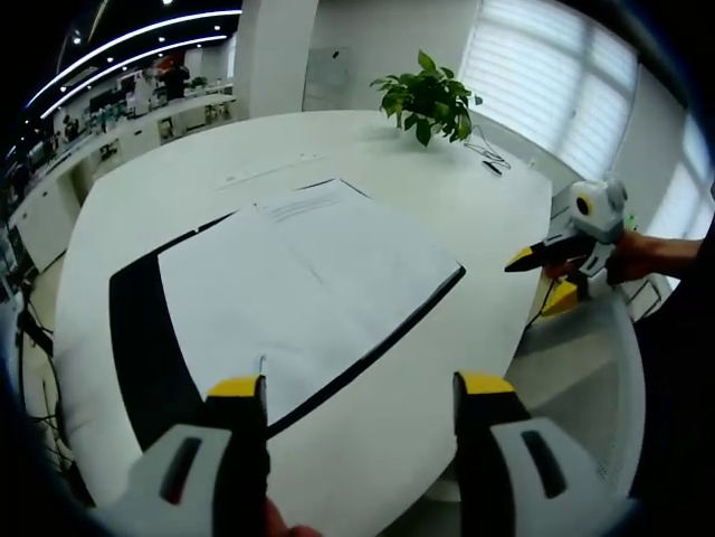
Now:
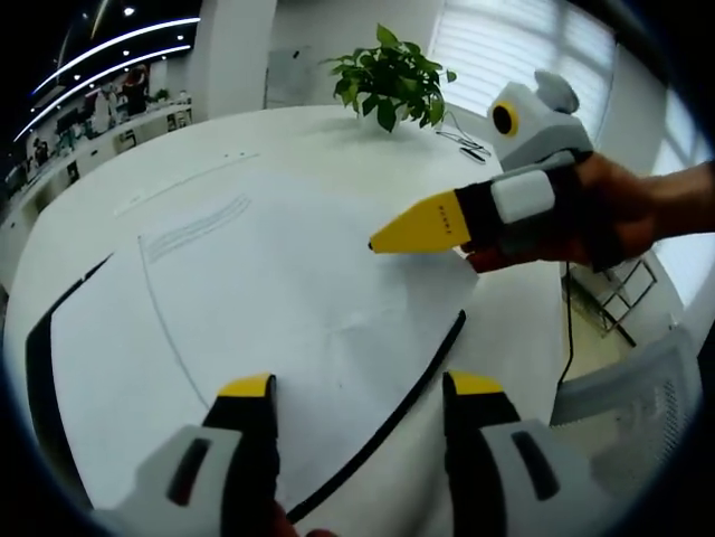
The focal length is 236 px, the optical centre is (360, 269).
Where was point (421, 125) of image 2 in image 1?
[451, 140]
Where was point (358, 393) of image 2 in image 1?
[409, 292]
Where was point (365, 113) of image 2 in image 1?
[406, 128]
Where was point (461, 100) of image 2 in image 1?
[489, 110]
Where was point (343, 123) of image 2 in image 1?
[386, 133]
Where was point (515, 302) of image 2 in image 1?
[501, 272]
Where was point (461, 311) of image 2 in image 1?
[464, 269]
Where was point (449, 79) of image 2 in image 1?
[477, 103]
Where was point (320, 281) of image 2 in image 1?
[388, 242]
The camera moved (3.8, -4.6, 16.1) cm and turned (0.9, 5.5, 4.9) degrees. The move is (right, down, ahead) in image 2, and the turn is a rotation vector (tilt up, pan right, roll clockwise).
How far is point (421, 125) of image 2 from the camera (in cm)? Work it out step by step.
Same point in image 1: (451, 140)
Lens distortion: too large to triangulate
Depth ~ 67.4 cm
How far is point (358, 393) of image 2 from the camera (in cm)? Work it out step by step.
Same point in image 1: (409, 292)
Lens distortion: too large to triangulate
Depth ~ 12.9 cm
